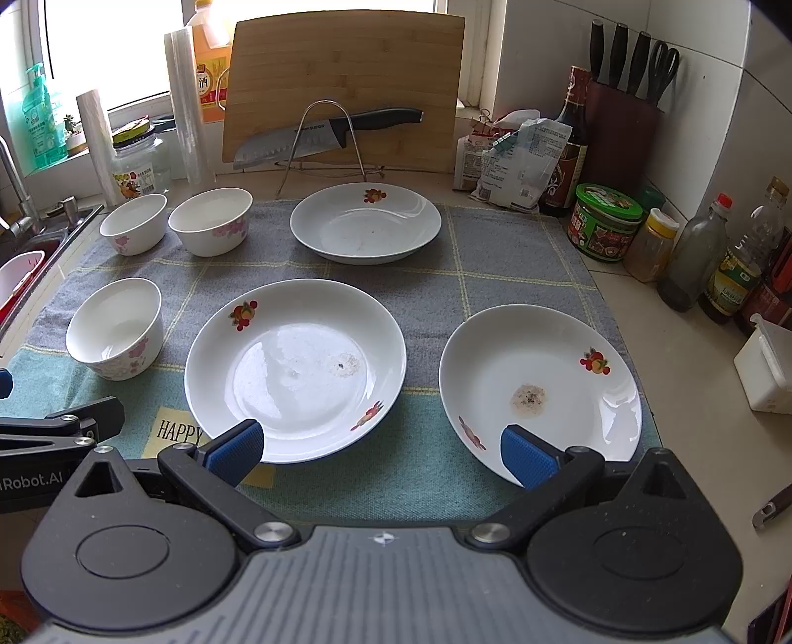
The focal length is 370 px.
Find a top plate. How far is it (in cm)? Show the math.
Position in the image: (350, 222)
Edges: (290, 223), (440, 223)
Apparent size = 440 - 290 = 150 px
Actual size: about 18.1 cm
Depth = focal length * actual size / apparent size = 370 * 18.1 / 150 = 44.6 cm
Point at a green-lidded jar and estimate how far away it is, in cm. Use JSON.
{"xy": [606, 220], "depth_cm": 40.3}
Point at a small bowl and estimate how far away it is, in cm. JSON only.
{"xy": [213, 211], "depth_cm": 43.9}
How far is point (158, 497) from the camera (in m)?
0.074
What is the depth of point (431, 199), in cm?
52.9
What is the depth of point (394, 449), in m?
0.272
